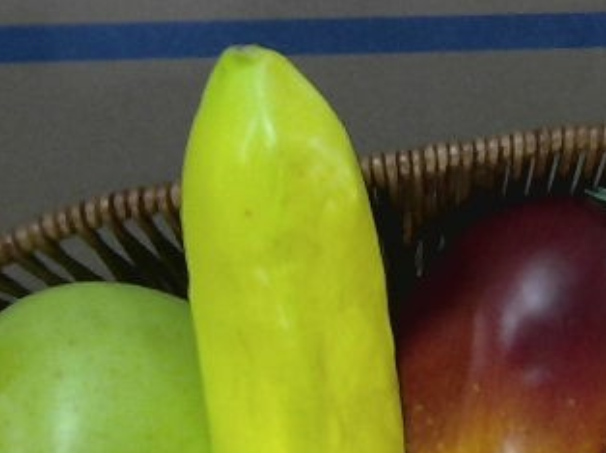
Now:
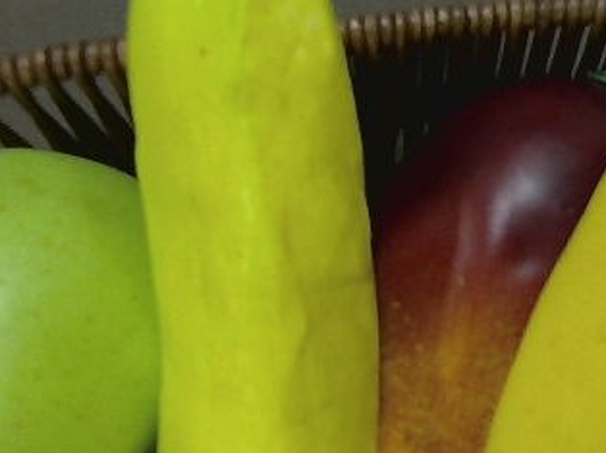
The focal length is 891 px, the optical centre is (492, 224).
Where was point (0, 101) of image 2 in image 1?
[70, 240]
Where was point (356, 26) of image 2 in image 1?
[377, 163]
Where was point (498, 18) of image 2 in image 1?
[503, 150]
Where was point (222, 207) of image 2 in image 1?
[265, 339]
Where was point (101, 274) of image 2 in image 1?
[161, 395]
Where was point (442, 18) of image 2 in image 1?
[454, 152]
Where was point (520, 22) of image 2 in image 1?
[522, 152]
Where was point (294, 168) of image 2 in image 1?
[325, 302]
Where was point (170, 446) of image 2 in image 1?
out of view
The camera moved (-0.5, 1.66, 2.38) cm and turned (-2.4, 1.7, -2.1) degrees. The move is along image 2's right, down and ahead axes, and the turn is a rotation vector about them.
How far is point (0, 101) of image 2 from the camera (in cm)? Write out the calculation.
Match in image 1: (70, 240)
Lens distortion: small
Corrected for the turn = (70, 240) rotated by (2.4, -1.7, 2.1) degrees = (37, 186)
Parallax in y = 186 - 101 = 85 px
Pixels from centre = 186 - 224 = -38 px
Depth = (focal length * move down - pixels from centre * move ahead) / parallax = (891 * 1.66 - (-38) * 2.38) / 85 = (1479.06 - (-90.44)) / 85 = 1569.5 / 85 = 18.5 cm
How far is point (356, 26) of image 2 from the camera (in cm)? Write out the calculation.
Match in image 1: (377, 163)
Lens distortion: small
Corrected for the turn = (377, 163) rotated by (2.4, -1.7, 2.1) degrees = (353, 120)
Parallax in y = 120 - 26 = 94 px
Pixels from centre = 120 - 224 = -104 px
Depth = (focal length * move down - pixels from centre * move ahead) / parallax = (891 * 1.66 - (-104) * 2.38) / 94 = (1479.06 - (-247.52)) / 94 = 1726.58 / 94 = 18.4 cm
